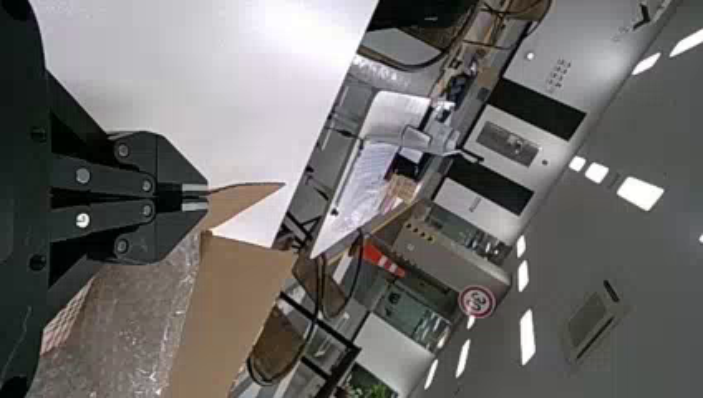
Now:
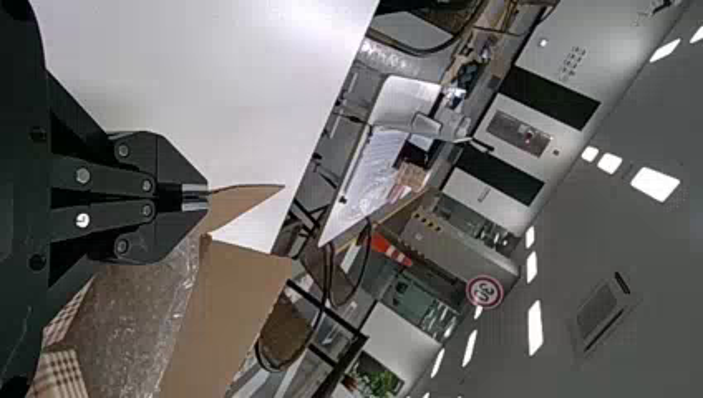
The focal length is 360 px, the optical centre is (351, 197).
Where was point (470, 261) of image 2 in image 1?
[462, 270]
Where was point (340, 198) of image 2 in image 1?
[332, 210]
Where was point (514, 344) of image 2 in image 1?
[507, 353]
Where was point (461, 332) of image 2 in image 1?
[454, 342]
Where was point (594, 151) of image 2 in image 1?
[581, 161]
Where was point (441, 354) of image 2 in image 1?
[435, 365]
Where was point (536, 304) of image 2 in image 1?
[528, 313]
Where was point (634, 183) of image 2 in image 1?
[620, 192]
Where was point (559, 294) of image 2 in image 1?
[551, 301]
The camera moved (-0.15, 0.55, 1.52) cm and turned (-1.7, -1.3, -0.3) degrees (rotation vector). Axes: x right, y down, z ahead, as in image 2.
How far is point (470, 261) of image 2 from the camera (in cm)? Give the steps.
Match in image 1: (462, 270)
Lens distortion: small
Corrected for the turn = (462, 270) rotated by (1.7, 1.3, 0.3) degrees = (470, 260)
Disparity in y = 260 - 261 = -1 px, too small to triangulate
Estimated depth ~ 799.8 cm
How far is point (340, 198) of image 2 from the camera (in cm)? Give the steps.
Match in image 1: (332, 210)
Lens distortion: small
Corrected for the turn = (332, 210) rotated by (1.7, 1.3, 0.3) degrees = (340, 199)
Disparity in y = 199 - 198 = 1 px, too small to triangulate
Estimated depth ~ 112.6 cm
